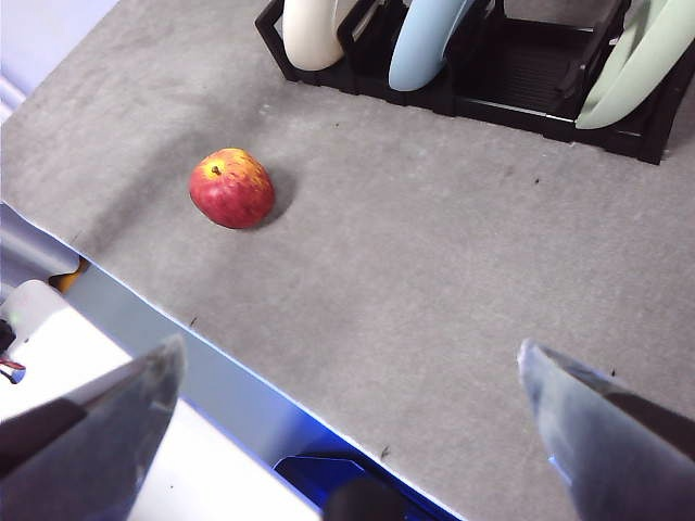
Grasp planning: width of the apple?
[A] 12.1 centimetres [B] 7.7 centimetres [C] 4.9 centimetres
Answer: B
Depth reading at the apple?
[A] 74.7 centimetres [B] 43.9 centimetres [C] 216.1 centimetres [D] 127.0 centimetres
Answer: B
